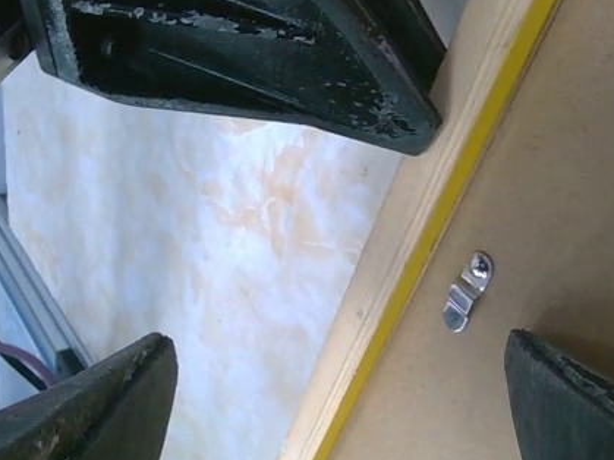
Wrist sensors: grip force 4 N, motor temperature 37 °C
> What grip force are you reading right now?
4 N
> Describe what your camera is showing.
Black gripper parts are close to a light wooden strip with a yellow edge, beside a brown board with a small metal clip on it, with a pale marbled surface behind.
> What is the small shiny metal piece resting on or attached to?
The brown board
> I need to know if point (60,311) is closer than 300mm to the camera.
Nope
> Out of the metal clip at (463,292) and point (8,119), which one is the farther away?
Point (8,119)
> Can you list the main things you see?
Black gripper parts, a wooden strip with a yellow edge, a brown board, a small metal clip, a marbled surface
